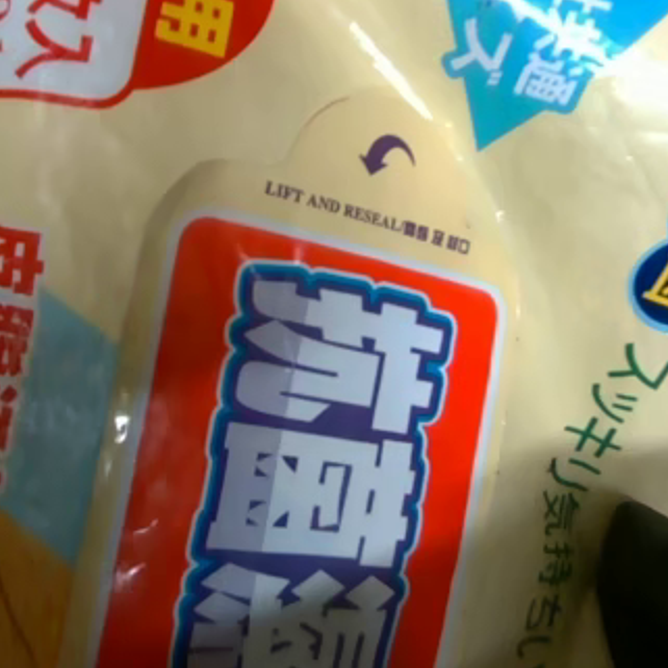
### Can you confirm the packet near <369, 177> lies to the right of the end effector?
yes

